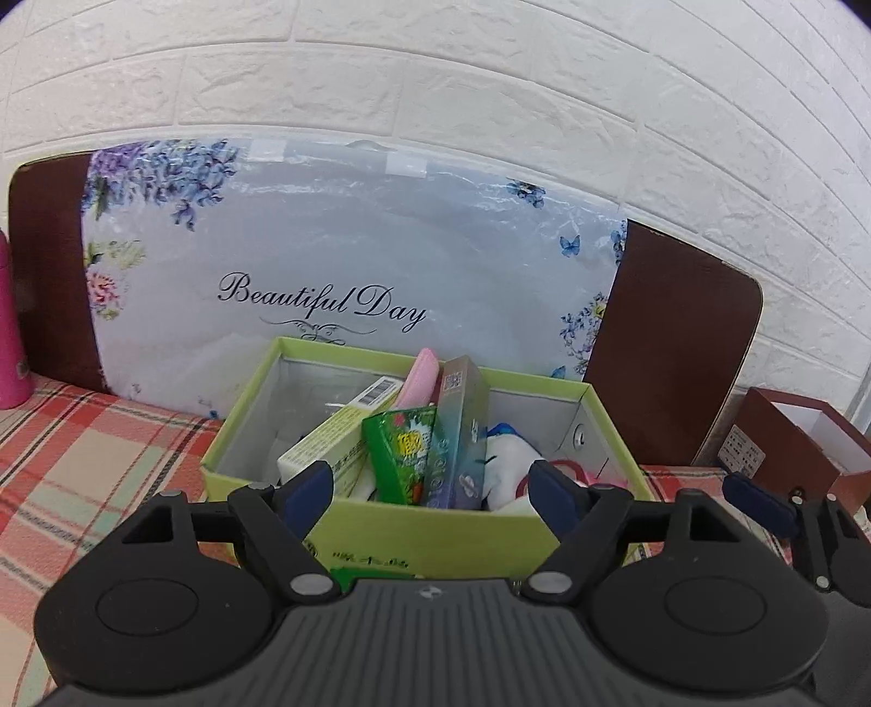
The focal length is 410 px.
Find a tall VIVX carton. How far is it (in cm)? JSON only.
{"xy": [460, 435], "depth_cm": 26.0}
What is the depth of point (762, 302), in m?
0.33
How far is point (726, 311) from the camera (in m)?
0.33
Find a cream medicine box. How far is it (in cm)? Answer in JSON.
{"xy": [327, 449], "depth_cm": 22.5}
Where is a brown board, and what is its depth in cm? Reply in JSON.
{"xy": [675, 348], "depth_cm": 34.7}
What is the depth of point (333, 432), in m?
0.24
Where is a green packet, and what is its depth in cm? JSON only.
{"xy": [399, 453], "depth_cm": 24.4}
